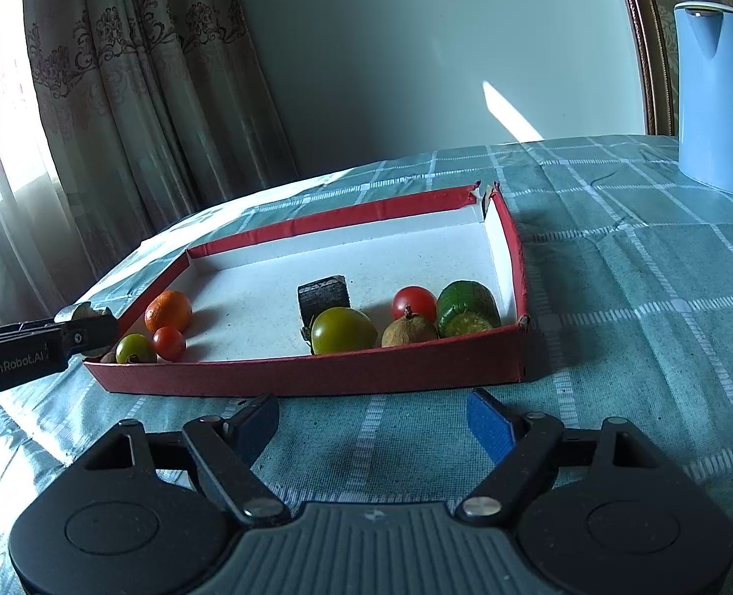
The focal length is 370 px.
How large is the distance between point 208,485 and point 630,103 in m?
1.115

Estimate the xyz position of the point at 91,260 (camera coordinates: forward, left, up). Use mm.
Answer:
(738, 681, 98)

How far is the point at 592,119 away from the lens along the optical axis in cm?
79.2

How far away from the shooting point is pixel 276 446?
0.554 ft

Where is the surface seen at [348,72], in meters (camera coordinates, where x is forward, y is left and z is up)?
(1.063, 0.063, 0.738)

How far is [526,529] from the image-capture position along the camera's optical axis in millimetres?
47

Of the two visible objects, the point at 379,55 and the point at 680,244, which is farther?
the point at 379,55

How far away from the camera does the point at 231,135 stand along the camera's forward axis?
3.747ft

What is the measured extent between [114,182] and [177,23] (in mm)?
600

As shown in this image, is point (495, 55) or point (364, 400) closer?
point (364, 400)

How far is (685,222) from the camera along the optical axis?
226 mm

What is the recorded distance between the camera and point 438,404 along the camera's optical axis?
0.543 feet

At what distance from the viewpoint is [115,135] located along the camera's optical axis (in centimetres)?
77.5

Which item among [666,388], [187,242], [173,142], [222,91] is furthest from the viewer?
[222,91]

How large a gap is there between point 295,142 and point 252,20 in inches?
21.42

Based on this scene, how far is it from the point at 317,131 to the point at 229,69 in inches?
15.95

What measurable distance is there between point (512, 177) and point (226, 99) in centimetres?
109.0

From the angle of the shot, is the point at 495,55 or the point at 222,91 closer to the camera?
the point at 495,55

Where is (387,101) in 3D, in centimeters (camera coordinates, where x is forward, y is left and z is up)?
(106.7, -6.6, 62.5)

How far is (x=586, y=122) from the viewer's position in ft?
2.651

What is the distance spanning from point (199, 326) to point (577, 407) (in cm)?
27.8

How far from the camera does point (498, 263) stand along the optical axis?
24.6 cm

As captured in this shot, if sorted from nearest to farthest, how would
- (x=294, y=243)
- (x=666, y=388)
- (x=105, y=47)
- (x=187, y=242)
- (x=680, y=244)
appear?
(x=666, y=388) → (x=680, y=244) → (x=294, y=243) → (x=187, y=242) → (x=105, y=47)
